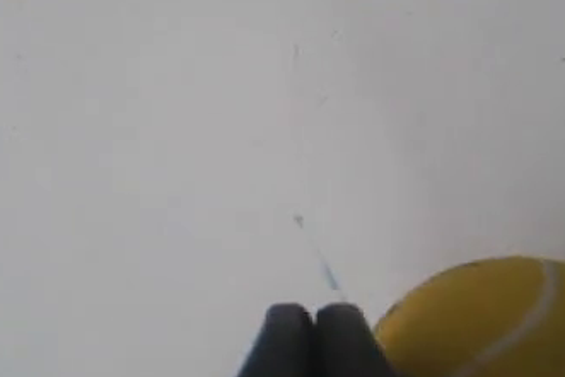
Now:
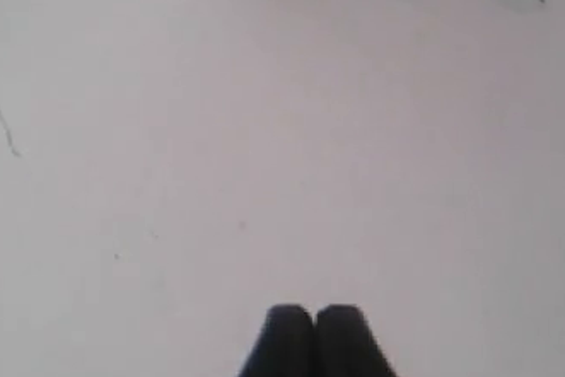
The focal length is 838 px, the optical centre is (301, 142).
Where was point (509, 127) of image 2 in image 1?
out of view
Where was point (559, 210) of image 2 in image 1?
out of view
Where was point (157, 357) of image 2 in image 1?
out of view
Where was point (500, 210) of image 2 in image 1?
out of view
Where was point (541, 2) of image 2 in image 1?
out of view
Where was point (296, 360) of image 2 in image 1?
on the gripper
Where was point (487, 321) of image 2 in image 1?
out of view
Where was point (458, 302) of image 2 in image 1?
out of view
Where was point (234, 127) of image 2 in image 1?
out of view
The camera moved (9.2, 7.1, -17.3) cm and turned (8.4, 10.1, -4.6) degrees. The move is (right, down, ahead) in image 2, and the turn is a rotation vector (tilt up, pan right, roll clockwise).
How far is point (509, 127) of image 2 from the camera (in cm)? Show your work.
In image 1: out of view, so can't triangulate
Depth by eye ≈ 28.9 cm
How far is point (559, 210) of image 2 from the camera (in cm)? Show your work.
In image 1: out of view, so can't triangulate
Depth by eye ≈ 27.3 cm
